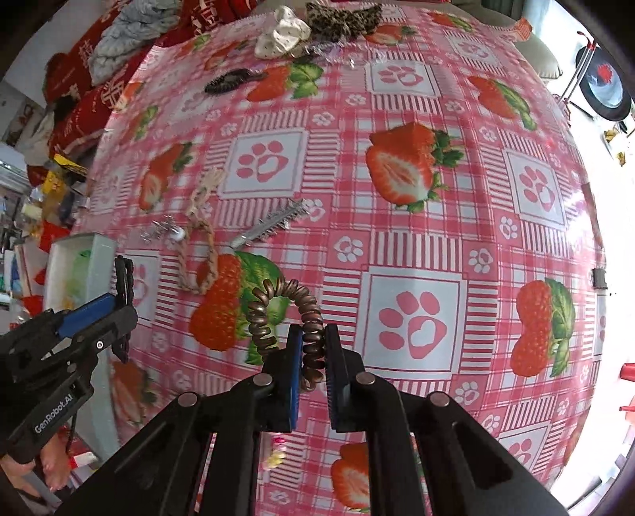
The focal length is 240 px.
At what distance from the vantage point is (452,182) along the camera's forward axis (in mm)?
154

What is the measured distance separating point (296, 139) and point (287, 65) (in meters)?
0.14

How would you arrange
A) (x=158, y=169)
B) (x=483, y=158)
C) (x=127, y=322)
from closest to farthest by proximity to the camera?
(x=127, y=322) → (x=483, y=158) → (x=158, y=169)

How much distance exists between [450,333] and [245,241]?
0.16 metres

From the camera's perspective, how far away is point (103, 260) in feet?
0.65

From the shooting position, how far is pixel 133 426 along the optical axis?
0.18 m

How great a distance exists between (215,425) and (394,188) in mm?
173

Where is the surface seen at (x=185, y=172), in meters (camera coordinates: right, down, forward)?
(-0.126, -0.099, 0.208)

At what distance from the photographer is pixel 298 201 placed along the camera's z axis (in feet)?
0.57

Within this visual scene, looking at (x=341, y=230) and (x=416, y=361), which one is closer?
(x=416, y=361)

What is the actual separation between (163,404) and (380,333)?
0.670ft

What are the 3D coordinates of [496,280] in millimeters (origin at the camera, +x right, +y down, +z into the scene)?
(131, 7, 136)

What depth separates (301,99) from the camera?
19.6cm

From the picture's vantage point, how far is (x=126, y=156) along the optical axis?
249mm

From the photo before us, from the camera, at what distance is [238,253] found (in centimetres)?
18.0

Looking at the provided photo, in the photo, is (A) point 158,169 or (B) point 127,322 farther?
(A) point 158,169

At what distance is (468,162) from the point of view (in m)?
0.15
